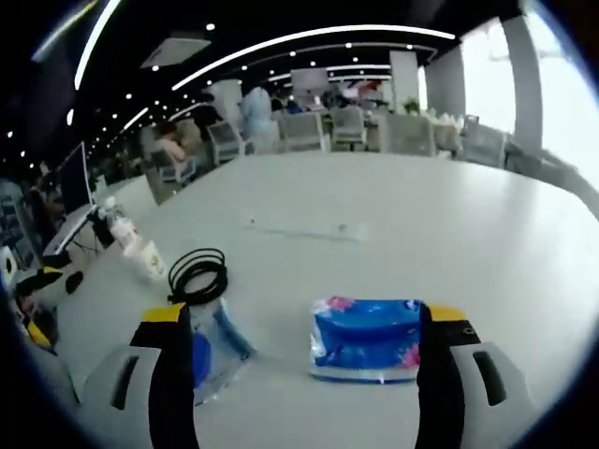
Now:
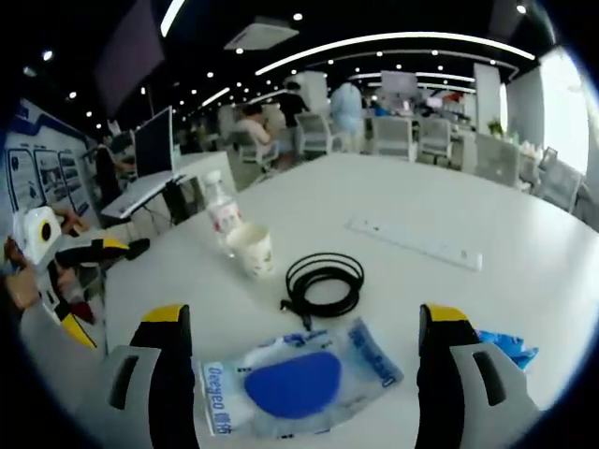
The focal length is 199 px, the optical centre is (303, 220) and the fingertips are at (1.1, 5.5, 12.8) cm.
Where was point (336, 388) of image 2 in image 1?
[208, 365]
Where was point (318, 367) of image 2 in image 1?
[194, 347]
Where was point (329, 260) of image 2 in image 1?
[202, 256]
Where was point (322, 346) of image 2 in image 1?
[195, 328]
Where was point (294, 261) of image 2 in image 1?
[175, 261]
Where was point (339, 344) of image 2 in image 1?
[206, 325]
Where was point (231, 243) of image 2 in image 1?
[128, 255]
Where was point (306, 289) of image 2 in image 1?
[186, 283]
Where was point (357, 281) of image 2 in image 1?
[223, 268]
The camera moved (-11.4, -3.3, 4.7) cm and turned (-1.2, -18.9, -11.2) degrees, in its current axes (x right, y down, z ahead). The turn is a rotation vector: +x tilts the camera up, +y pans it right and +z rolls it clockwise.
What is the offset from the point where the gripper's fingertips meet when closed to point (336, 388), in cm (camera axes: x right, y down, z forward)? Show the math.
In image 1: (208, 365)
Lens distortion: too large to triangulate
Estimated depth: about 14.8 cm
Right of the camera: about 3.4 cm
Down from the camera: about 17.2 cm
Offset = (right, down, depth) - fingertips = (3.4, 17.2, 14.8) - (1.1, 5.5, 12.8) = (2.3, 11.7, 2.0) cm
Between the fingers? no
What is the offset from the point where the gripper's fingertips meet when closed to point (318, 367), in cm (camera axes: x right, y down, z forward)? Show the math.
In image 1: (194, 347)
Lens distortion: too large to triangulate
Estimated depth: about 17.4 cm
Right of the camera: about 1.7 cm
Down from the camera: about 16.0 cm
Offset = (right, down, depth) - fingertips = (1.7, 16.0, 17.4) - (1.1, 5.5, 12.8) = (0.6, 10.5, 4.6) cm
Between the fingers? no
